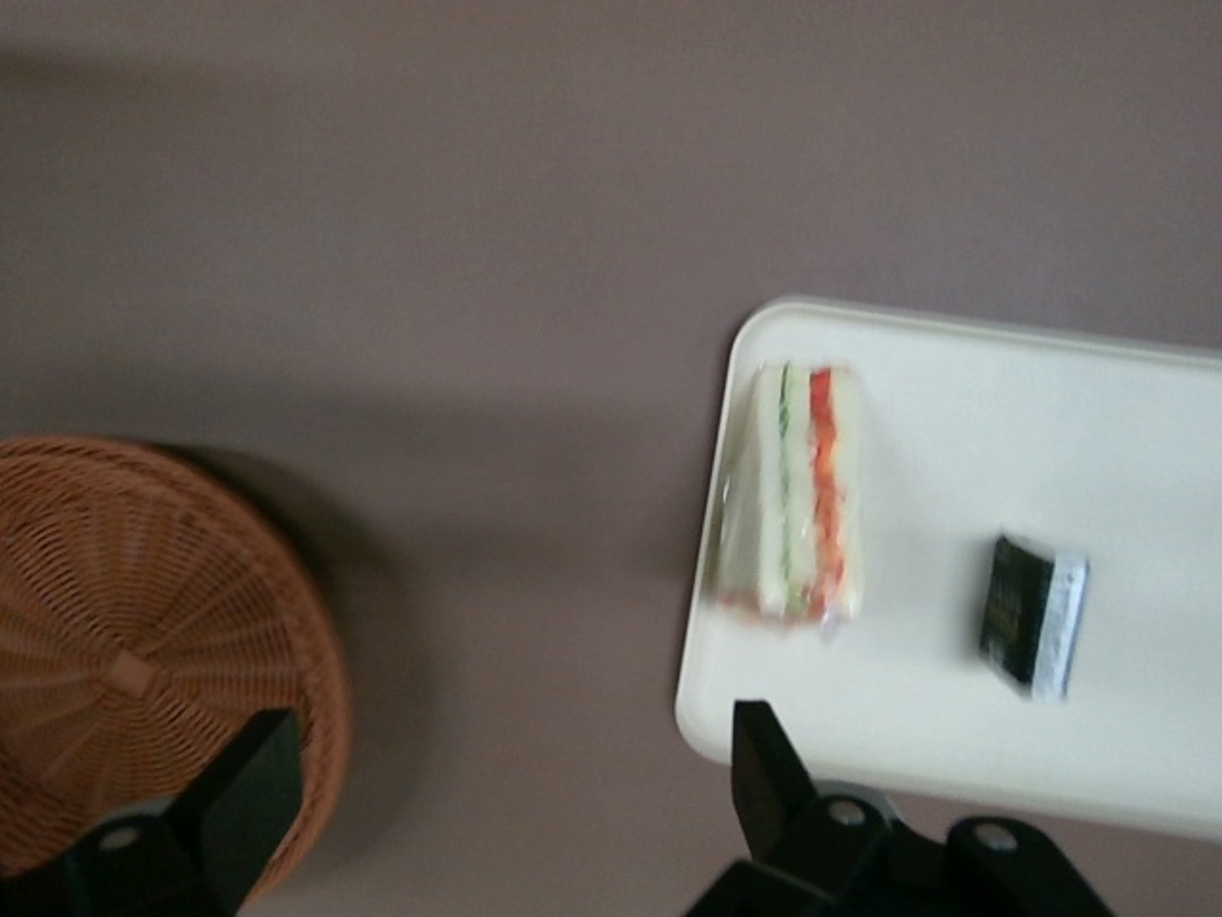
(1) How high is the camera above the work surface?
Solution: 42.3 cm
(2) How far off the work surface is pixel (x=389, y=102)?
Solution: 0.0 cm
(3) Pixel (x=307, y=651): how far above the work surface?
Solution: 5.7 cm
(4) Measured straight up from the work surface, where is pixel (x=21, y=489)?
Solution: 3.3 cm
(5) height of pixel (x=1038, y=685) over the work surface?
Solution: 6.2 cm
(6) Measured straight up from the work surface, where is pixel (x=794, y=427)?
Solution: 2.1 cm
